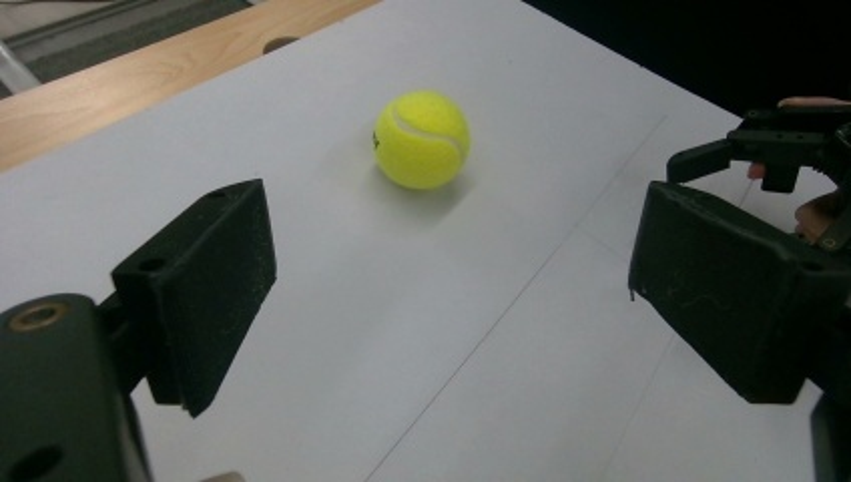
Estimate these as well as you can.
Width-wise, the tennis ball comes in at 0.062m.
